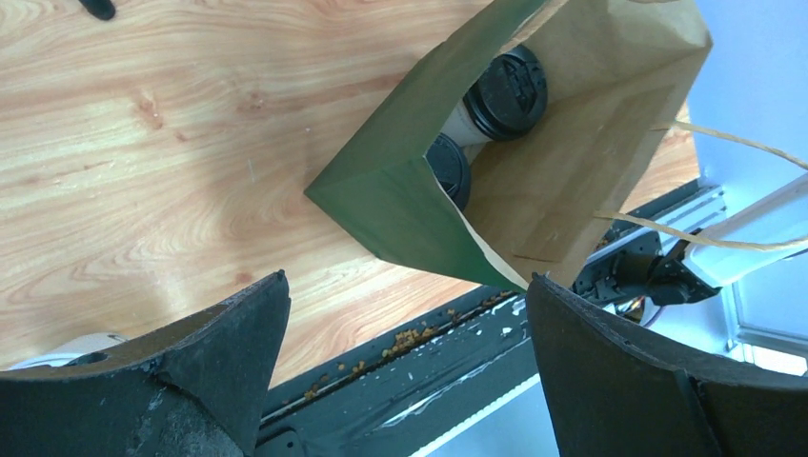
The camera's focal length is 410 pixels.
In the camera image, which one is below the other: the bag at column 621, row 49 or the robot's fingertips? the robot's fingertips
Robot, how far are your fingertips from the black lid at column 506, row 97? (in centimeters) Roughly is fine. 26
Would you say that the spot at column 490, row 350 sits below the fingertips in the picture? yes
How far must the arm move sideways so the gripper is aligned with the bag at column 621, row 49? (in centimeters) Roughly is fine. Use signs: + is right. 16
